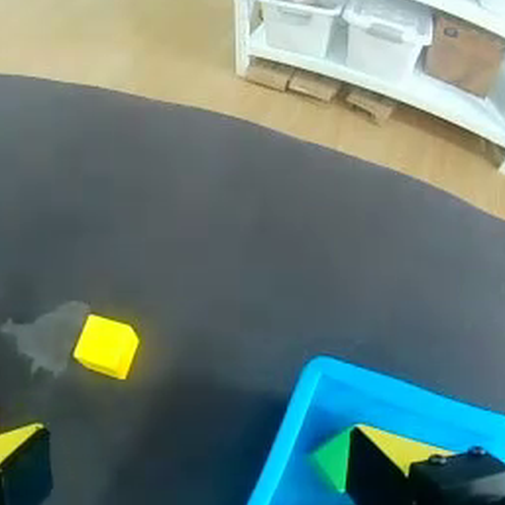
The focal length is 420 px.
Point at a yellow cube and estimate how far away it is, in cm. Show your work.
Location: (107, 348)
Endpoints: (78, 337), (132, 355)
Size in pixels = √((132 - 78)² + (355 - 337)²) = 57 px
Physical size ≈ 3.7 cm
Depth = focal length × physical size / size in pixels = 420 × 3.7 / 57 = 27.3 cm
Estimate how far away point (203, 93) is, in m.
1.441
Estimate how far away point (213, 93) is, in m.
1.438
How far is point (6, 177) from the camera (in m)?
0.362
